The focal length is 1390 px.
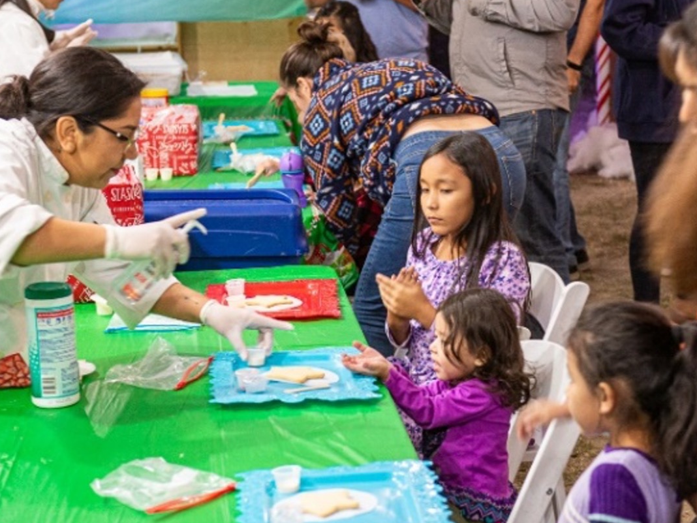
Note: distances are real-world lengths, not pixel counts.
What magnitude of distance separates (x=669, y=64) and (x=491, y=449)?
99 cm

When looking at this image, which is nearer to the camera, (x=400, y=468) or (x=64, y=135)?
(x=400, y=468)

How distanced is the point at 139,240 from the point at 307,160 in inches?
66.9

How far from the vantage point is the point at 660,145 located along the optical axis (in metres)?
4.60

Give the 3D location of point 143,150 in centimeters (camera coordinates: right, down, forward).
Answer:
(-64, -35, 444)

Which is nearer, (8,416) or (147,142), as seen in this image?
(8,416)

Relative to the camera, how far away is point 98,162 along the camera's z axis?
245 cm

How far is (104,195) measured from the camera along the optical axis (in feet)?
10.6

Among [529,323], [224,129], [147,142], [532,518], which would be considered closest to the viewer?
[532,518]

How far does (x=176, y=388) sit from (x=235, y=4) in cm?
487

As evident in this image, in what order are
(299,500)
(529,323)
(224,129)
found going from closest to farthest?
(299,500) → (529,323) → (224,129)

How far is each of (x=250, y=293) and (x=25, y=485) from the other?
106 centimetres

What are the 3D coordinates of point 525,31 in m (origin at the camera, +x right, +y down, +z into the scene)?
(0.56, -0.73, 4.40)

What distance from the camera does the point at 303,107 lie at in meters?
4.25

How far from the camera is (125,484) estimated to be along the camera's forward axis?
2.02m

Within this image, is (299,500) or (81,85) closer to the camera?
(299,500)

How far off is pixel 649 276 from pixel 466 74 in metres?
0.94

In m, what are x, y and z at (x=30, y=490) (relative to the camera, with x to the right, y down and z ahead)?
(-0.45, 0.33, 2.04)

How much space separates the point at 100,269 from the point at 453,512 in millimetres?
801

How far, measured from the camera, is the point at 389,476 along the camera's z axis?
2018mm

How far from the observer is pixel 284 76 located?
4297 mm

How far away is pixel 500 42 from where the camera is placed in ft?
14.5

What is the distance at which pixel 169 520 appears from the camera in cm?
191
